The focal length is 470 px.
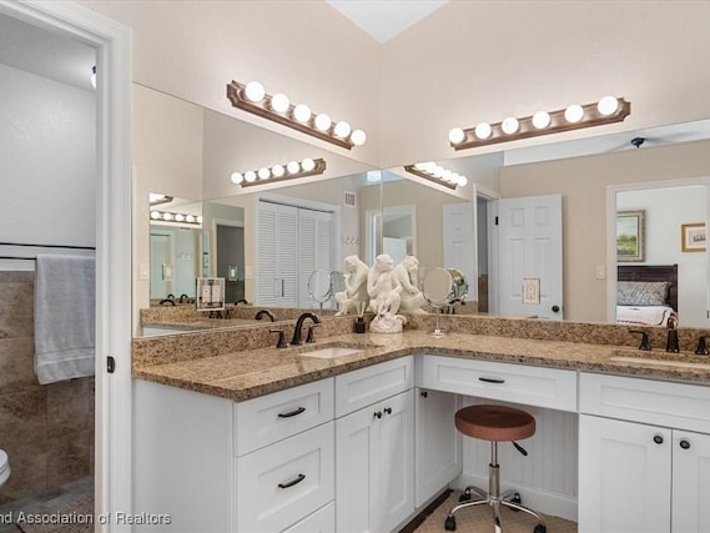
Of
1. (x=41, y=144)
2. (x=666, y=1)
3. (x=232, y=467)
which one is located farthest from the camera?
(x=41, y=144)

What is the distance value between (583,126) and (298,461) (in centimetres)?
203

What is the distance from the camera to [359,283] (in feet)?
9.21

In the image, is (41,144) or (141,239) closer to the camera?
(141,239)

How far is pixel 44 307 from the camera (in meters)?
2.39

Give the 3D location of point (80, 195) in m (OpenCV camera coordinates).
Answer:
(-1.63, -0.42, 2.73)

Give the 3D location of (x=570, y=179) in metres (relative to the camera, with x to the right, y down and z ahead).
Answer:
(1.10, -0.45, 2.41)

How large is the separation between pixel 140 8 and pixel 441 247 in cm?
193

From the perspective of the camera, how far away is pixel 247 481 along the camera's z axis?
1352 mm

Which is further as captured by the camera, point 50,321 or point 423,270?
point 423,270

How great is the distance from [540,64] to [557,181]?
62cm

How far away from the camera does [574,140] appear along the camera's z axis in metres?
2.38

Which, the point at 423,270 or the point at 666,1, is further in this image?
the point at 423,270

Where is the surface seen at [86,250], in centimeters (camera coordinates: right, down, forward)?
(-160, -10, 274)

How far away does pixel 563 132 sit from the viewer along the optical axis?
2405 millimetres

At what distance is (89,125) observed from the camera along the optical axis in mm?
2770

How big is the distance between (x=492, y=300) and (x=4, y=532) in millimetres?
2716

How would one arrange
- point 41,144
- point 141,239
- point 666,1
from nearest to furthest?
1. point 141,239
2. point 666,1
3. point 41,144

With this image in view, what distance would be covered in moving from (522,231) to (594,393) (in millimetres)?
1000

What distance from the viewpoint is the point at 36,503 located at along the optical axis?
2424 mm

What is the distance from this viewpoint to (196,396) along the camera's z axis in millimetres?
1437

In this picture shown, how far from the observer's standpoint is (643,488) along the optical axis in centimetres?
174

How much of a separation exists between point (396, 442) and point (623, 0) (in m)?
2.31
